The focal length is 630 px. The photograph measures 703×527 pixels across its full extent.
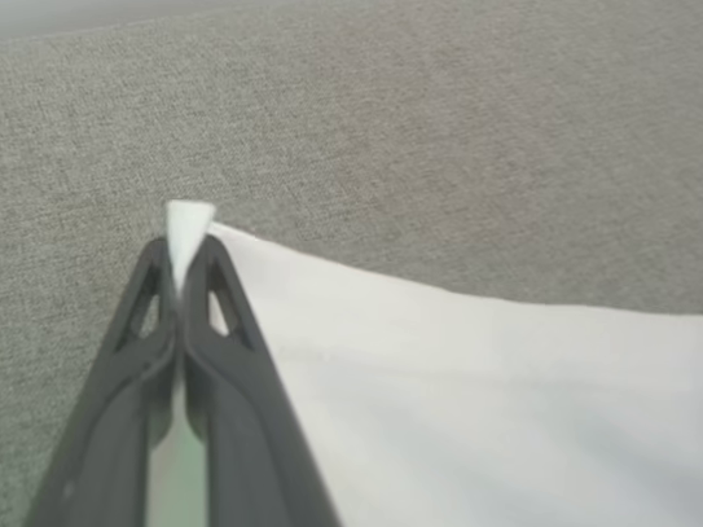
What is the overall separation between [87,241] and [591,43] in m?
0.229

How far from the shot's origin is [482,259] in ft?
0.637

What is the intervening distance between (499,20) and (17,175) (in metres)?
0.199

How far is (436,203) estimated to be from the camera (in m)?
0.201

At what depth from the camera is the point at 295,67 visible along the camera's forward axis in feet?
0.710

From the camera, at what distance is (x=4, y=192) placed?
0.150 metres

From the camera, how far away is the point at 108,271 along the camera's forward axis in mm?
147

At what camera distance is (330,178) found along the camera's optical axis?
193 millimetres

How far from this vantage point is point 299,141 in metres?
0.199

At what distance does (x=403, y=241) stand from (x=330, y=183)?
27 millimetres

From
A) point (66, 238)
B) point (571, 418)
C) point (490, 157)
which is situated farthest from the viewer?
point (490, 157)

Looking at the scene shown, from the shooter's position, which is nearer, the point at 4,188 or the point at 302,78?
the point at 4,188

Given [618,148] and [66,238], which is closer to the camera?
[66,238]

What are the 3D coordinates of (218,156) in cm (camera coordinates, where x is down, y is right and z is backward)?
(-3.2, -3.8, -18.3)

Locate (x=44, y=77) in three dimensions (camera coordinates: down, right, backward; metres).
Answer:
(-0.060, -0.095, -0.181)

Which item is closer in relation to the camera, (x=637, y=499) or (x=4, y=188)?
(x=4, y=188)

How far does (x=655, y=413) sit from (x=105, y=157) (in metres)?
0.164

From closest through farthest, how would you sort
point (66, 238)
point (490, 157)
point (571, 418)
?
point (66, 238) → point (571, 418) → point (490, 157)

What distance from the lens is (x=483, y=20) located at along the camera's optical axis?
265 millimetres

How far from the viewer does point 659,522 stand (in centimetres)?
18.3

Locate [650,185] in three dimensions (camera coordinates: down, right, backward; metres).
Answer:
(-0.027, 0.098, -0.242)

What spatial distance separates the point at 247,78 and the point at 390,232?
71 mm

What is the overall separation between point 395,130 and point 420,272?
0.057 m
